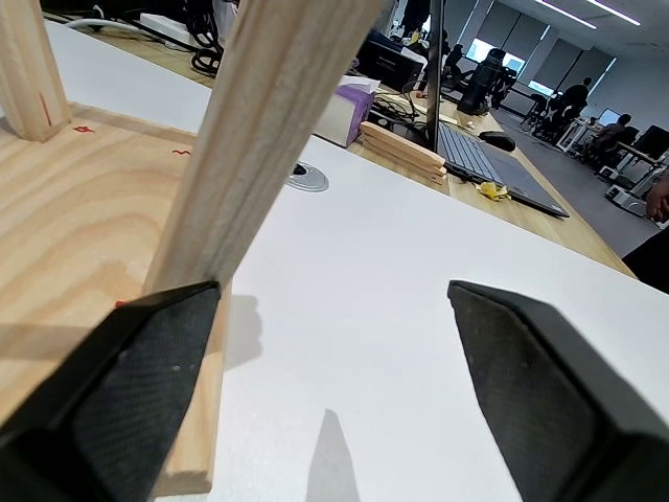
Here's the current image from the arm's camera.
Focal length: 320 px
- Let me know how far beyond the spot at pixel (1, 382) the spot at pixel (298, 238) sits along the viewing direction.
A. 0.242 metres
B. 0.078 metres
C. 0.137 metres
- C
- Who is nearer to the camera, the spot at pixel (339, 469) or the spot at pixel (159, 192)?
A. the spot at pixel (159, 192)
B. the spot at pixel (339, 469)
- B
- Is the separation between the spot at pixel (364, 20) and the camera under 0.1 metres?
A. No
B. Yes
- B
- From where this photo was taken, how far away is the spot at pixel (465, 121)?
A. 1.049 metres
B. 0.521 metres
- A
